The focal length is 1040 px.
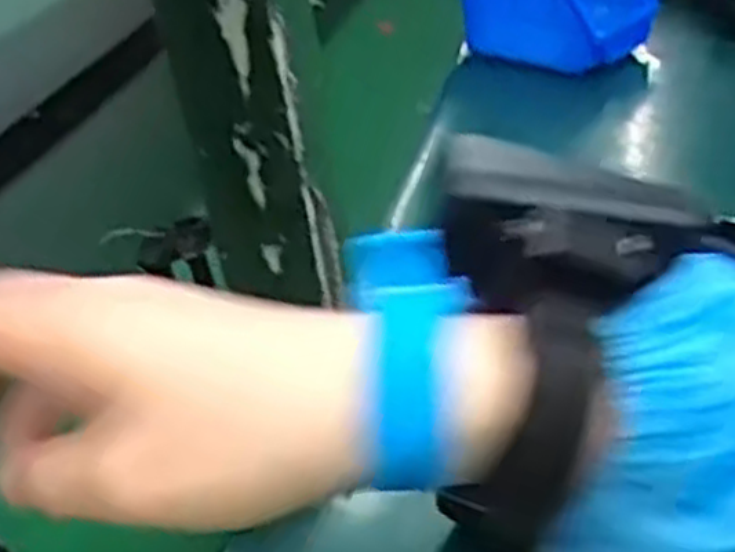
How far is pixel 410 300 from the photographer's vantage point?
0.847 ft

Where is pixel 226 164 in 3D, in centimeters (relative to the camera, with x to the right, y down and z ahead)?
(-4.9, -3.9, 38.0)

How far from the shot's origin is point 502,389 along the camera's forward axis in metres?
0.232

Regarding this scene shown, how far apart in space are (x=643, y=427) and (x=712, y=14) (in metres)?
0.754

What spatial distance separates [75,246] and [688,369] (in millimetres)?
466

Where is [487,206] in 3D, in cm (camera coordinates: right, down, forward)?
(3.0, -1.7, 26.2)

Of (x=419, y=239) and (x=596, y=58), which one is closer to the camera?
(x=419, y=239)

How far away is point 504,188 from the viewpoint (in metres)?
0.264

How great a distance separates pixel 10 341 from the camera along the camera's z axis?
250 mm

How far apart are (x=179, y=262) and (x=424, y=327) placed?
29.2cm

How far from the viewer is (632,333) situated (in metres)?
0.251

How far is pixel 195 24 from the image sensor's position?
0.357 m

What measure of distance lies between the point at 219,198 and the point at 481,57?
0.555 m

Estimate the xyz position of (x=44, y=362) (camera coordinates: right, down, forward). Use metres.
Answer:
(-0.074, 0.020, 0.247)

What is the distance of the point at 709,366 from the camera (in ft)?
0.783

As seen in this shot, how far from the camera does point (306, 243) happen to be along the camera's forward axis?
0.393 meters

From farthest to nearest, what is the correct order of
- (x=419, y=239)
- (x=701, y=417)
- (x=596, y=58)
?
(x=596, y=58)
(x=419, y=239)
(x=701, y=417)

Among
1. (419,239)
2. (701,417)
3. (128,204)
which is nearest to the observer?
(701,417)

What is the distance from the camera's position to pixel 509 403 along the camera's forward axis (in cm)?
23.0

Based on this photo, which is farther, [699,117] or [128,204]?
[699,117]

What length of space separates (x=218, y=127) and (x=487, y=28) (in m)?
0.539

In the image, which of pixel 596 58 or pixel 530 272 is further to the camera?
pixel 596 58

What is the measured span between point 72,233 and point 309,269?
0.285 m
